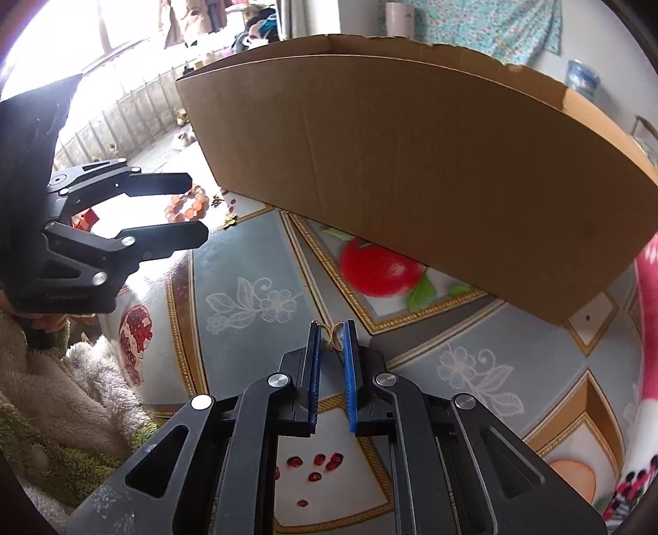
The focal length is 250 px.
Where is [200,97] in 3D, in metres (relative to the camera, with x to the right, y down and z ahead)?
(-0.089, -0.113, 0.119)

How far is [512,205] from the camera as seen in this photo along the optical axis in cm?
8.2

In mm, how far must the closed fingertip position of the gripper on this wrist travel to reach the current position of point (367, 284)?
36

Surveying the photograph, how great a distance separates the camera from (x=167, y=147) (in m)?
1.394

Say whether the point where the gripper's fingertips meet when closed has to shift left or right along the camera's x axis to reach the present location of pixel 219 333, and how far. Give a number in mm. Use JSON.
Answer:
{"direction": "left", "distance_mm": 68}

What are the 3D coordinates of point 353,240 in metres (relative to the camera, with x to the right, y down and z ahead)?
(0.012, -0.019, 0.161)

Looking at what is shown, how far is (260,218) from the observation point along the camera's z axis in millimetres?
181

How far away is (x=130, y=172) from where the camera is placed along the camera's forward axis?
0.127m

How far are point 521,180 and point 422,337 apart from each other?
0.089 m

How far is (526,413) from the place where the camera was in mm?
89

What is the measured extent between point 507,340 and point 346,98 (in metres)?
0.146

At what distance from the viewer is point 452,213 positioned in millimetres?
105

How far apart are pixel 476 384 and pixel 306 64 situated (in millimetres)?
166

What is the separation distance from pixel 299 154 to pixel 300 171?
0.042 ft

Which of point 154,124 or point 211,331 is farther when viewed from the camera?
point 154,124

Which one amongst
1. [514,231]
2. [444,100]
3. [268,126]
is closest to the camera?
[444,100]

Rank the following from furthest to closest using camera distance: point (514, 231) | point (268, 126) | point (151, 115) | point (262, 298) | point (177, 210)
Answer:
1. point (151, 115)
2. point (177, 210)
3. point (262, 298)
4. point (268, 126)
5. point (514, 231)

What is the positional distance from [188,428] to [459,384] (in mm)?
117

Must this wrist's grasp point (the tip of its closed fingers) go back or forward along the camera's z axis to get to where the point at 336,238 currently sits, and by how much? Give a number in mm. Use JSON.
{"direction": "forward", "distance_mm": 34}

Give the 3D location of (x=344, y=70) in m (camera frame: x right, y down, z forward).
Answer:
(0.003, -0.075, 0.073)

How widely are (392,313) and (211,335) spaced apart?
0.339ft

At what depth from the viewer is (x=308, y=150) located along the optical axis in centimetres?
12.0

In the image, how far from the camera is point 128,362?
0.398ft

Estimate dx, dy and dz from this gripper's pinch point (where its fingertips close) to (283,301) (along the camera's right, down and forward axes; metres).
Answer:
(-0.031, -0.019, 0.011)

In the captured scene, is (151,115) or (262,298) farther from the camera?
(151,115)

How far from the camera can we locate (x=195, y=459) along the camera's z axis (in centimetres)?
4.2
